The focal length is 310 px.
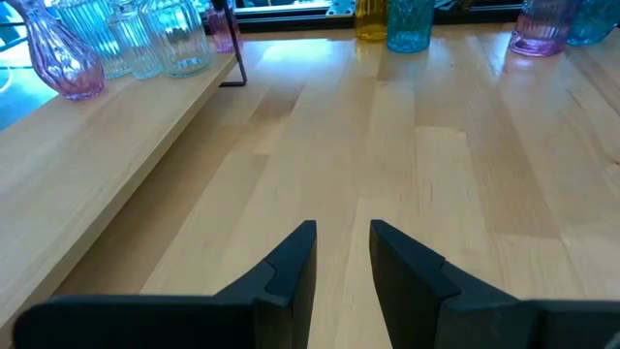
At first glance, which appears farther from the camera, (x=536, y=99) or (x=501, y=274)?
(x=536, y=99)

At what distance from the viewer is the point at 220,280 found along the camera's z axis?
0.219 meters

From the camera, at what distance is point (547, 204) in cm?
23.4

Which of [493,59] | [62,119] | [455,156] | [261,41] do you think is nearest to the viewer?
[455,156]

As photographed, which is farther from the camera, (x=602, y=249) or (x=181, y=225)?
(x=181, y=225)

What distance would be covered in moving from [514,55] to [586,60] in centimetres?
7.7

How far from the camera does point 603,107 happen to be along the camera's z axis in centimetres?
31.1

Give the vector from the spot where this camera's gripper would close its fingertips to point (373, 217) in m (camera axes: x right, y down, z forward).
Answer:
(0.037, 0.012, 0.134)

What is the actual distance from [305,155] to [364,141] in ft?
0.201

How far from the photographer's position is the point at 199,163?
0.319 metres

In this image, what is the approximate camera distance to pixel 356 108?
0.361 metres

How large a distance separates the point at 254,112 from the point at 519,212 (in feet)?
0.947

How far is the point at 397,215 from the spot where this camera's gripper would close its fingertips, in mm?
144

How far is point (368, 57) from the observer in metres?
0.456

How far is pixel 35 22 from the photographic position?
306mm

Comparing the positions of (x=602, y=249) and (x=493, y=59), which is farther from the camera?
(x=493, y=59)

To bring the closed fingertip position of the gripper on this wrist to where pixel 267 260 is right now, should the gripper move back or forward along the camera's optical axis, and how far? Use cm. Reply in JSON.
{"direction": "back", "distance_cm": 3.6}

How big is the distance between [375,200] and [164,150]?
190mm

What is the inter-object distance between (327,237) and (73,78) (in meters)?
0.324

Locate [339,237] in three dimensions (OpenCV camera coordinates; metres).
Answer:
(0.020, 0.044, 0.234)

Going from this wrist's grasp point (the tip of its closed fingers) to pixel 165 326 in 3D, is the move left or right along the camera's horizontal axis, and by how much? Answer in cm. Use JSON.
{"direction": "left", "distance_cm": 2.7}

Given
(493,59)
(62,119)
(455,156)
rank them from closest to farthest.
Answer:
(455,156), (62,119), (493,59)

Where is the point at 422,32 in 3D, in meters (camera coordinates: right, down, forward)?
(0.156, -0.206, 0.442)

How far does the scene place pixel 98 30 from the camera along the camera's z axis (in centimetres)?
35.4

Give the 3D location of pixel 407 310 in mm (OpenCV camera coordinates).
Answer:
(22, 31, 74)

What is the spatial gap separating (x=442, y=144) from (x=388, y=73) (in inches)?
6.37

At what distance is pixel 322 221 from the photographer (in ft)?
0.810
